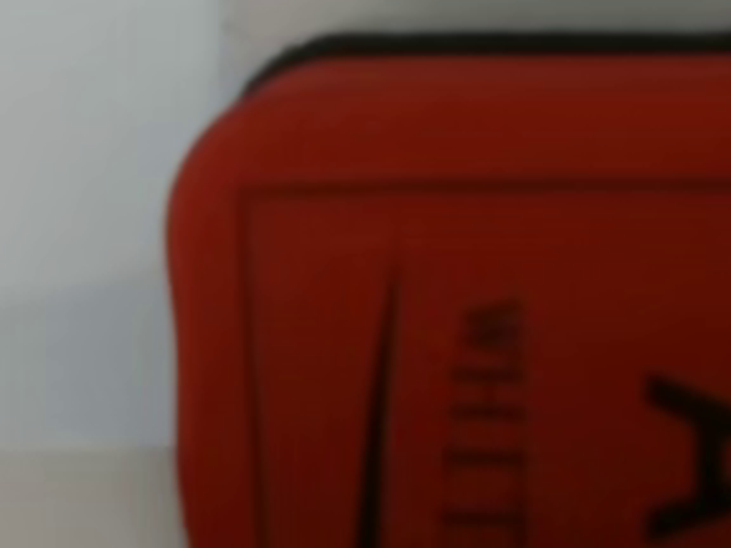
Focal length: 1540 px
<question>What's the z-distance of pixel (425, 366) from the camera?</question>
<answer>about 10.6 centimeters</answer>
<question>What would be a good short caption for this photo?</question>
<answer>Blurry close-up of a red object's rounded corner</answer>
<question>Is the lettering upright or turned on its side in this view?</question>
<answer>The lettering is turned on its side.</answer>
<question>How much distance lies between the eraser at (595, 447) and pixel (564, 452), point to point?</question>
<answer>about 0.2 centimeters</answer>
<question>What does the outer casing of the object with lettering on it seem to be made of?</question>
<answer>It looks like it is made of smooth molded plastic.</answer>
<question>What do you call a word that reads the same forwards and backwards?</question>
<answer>A word that reads the same both ways is called a palindrome.</answer>
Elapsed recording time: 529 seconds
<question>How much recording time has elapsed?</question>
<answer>529 seconds</answer>
